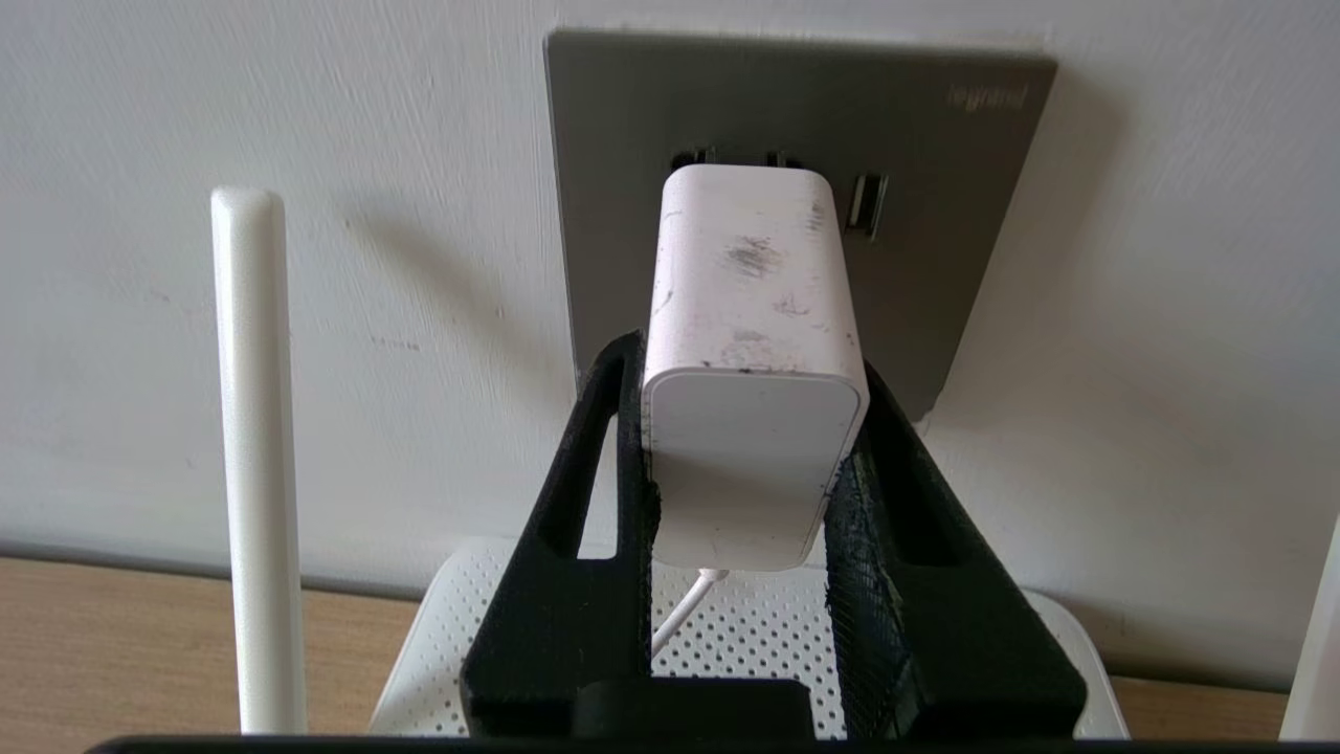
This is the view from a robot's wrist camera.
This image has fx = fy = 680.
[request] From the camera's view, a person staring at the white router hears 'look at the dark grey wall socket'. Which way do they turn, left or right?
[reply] Right
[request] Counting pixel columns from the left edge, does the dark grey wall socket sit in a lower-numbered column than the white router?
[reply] No
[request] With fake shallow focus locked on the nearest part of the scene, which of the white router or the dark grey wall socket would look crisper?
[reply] The dark grey wall socket
